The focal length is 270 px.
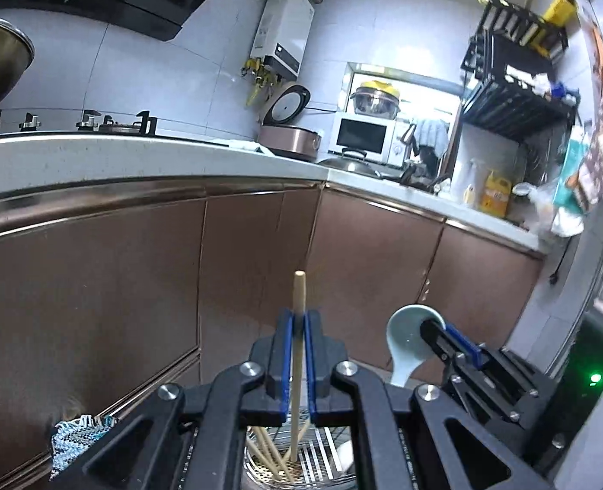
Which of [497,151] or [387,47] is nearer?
[497,151]

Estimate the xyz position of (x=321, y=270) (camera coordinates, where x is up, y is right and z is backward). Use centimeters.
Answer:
(-9.5, 7.6, -100.6)

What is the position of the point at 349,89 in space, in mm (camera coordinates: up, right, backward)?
(939, 291, -1389)

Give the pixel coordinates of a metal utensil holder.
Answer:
(303, 471)

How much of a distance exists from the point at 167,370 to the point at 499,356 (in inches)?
19.49

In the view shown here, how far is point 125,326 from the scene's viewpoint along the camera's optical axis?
29.5 cm

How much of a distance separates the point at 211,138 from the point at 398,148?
0.92m

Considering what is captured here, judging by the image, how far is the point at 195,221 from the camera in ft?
1.26

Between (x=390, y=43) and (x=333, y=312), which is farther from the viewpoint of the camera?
(x=390, y=43)

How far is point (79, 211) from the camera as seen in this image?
0.20m

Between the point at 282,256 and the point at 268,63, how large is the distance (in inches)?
37.83

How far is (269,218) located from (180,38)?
81.2cm

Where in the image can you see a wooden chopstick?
(298, 298)

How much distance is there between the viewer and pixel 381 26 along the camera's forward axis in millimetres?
1154

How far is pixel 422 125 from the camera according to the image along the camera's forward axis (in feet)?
3.32

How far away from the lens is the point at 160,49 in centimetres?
64.7

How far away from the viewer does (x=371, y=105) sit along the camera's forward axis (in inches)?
50.50

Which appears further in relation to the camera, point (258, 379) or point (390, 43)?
point (390, 43)

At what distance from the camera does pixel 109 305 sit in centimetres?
26.4
